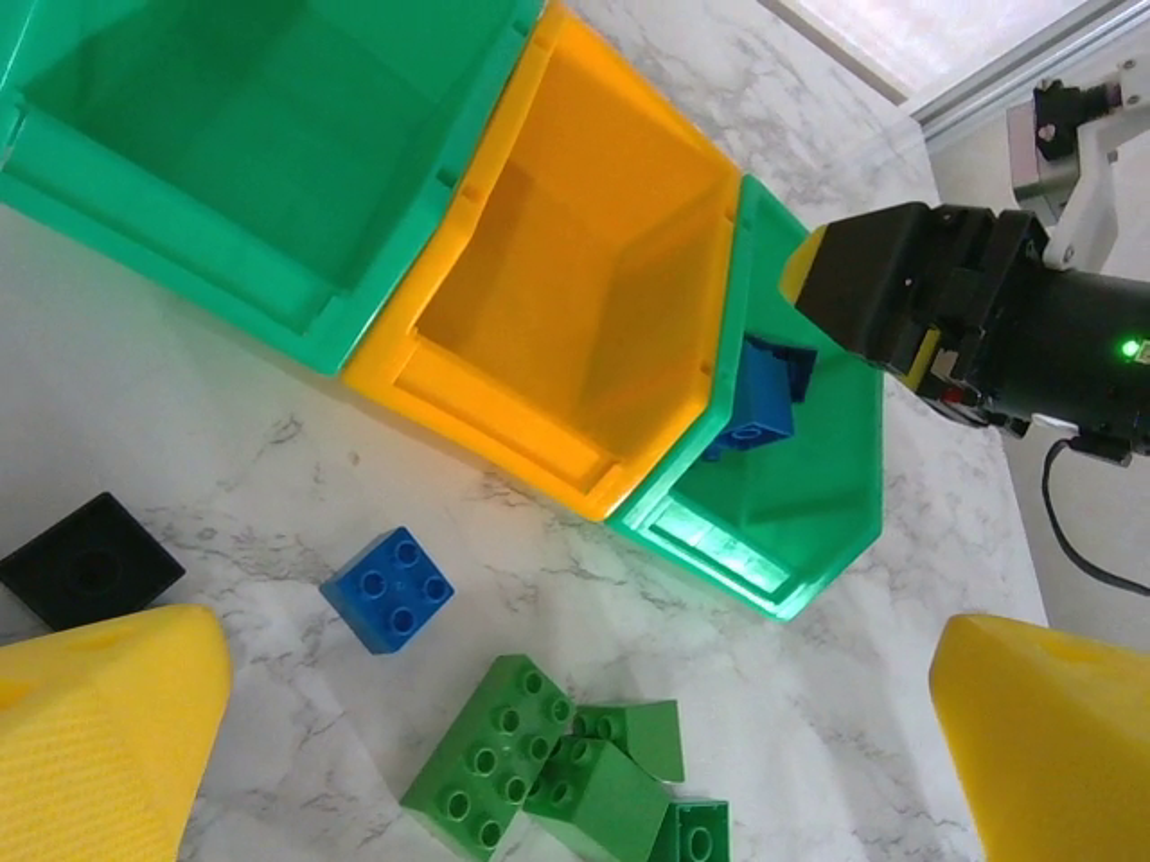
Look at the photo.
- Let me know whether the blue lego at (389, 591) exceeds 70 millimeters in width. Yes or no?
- No
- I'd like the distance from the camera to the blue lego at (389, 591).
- 238 millimeters
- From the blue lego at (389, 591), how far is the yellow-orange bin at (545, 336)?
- 148 millimeters
